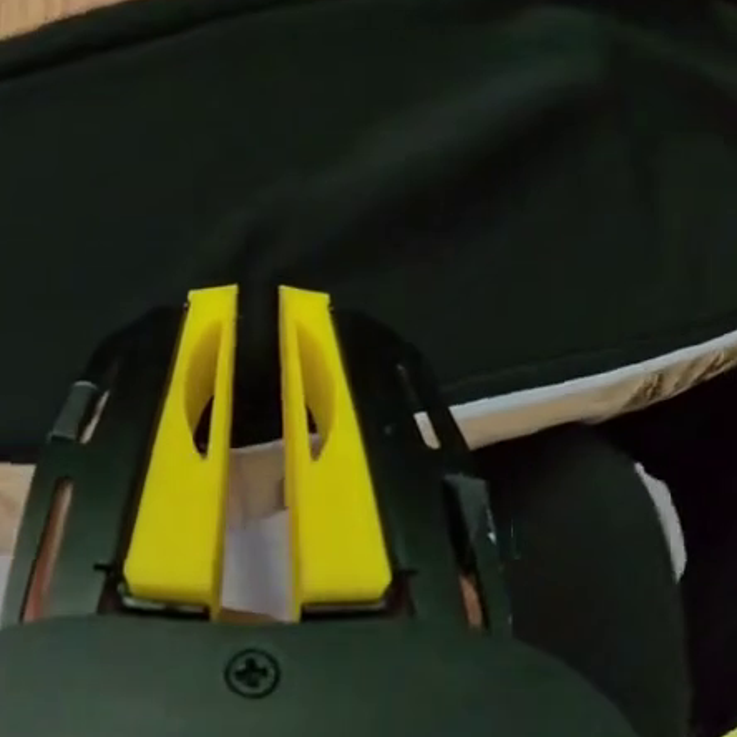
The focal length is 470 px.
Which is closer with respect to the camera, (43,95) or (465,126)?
(43,95)

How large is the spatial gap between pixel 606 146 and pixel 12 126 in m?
0.304

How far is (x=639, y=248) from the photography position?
23.8cm

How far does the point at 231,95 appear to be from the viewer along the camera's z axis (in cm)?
17.4

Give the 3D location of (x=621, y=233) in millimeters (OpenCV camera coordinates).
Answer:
(140, -67, 233)

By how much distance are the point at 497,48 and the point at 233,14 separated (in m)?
0.140

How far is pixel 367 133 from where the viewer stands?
0.191 metres

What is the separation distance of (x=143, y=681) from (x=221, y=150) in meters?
0.184

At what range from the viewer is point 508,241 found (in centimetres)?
20.7

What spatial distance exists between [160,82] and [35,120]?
0.059 metres

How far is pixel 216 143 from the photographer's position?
172 millimetres

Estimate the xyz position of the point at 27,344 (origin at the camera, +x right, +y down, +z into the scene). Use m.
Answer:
(-0.131, -0.006, 0.150)

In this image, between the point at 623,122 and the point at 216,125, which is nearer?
the point at 216,125

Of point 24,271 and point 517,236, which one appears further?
point 517,236

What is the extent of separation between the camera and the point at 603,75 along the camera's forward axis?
0.236m

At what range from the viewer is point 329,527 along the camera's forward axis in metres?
0.075

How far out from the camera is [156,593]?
60 mm

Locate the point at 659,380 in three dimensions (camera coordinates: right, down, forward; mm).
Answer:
(175, 12, 258)

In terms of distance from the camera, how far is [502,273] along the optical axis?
0.205 meters

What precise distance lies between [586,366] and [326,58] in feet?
0.622

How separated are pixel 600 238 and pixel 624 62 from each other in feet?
0.447
